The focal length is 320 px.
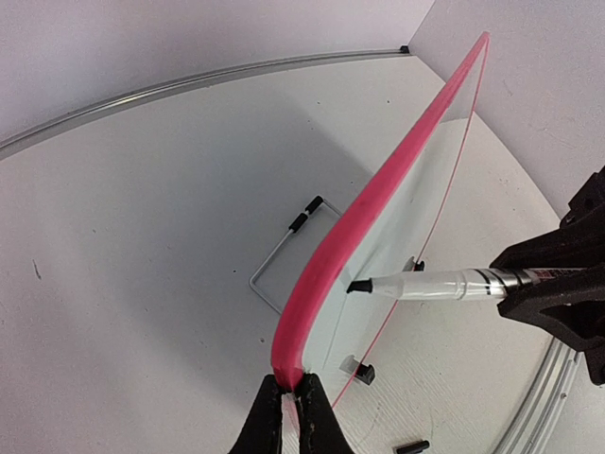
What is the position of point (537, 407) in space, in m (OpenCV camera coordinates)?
(0.383, 0.292, 0.346)

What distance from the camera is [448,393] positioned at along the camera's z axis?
0.339m

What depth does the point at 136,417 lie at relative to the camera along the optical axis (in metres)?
0.240

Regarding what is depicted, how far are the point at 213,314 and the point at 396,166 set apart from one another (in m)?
0.280

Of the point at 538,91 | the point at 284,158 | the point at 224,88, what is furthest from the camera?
the point at 538,91

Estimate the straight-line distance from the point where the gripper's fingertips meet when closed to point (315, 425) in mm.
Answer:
30

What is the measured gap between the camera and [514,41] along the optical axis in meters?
0.586

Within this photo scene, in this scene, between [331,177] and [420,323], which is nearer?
[420,323]

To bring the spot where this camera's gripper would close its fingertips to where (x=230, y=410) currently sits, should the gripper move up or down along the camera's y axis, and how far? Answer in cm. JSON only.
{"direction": "down", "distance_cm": 13.2}

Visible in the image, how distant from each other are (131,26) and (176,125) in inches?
6.52

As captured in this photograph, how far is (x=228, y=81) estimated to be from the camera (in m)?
0.510

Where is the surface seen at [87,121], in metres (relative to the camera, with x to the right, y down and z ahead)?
(-0.303, -0.146, 0.390)

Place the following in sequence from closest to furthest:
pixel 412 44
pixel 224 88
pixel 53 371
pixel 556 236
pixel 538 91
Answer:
1. pixel 556 236
2. pixel 53 371
3. pixel 224 88
4. pixel 538 91
5. pixel 412 44

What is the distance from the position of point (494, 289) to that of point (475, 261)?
1.452ft

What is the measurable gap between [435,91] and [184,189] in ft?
2.168

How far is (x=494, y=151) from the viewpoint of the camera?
66.6cm

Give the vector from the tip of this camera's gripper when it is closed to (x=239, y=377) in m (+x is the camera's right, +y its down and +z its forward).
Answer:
(-0.055, 0.103, 0.197)

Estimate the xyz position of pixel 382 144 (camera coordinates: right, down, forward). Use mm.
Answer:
(152, -132, 530)

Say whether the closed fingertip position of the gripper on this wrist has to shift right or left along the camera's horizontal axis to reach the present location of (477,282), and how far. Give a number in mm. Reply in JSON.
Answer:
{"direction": "right", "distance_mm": 56}

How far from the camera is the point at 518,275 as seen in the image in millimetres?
88

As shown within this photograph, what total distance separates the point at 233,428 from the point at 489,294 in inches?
10.90

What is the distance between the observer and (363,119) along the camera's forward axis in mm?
550

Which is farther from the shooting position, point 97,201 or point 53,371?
point 97,201

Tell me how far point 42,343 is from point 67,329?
34 mm

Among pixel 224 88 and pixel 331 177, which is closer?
pixel 331 177

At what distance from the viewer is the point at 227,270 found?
34.4 cm

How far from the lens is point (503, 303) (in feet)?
0.297
